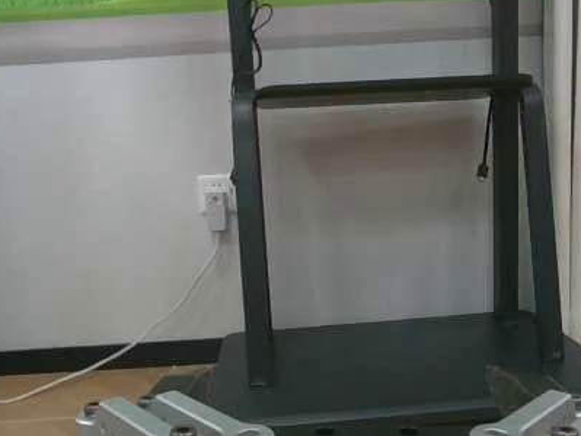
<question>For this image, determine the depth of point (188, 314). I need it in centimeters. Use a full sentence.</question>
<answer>Relative to the camera, point (188, 314) sits at a depth of 132.7 centimeters.</answer>
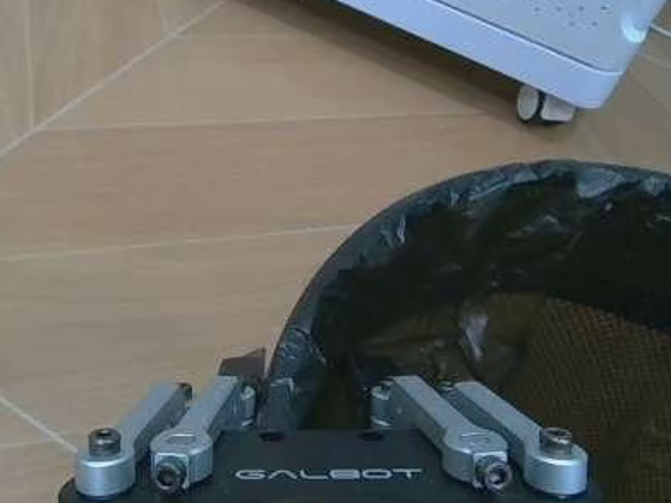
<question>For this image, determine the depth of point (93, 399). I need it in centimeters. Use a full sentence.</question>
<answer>Relative to the camera, point (93, 399) sits at a depth of 42.1 centimeters.</answer>
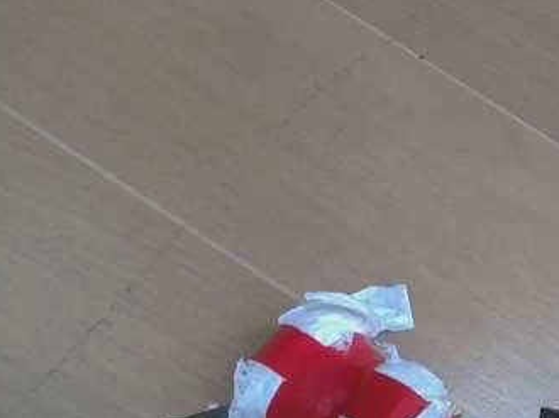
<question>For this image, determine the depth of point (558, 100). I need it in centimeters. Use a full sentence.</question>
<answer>Relative to the camera, point (558, 100) sits at a depth of 32.7 centimeters.</answer>
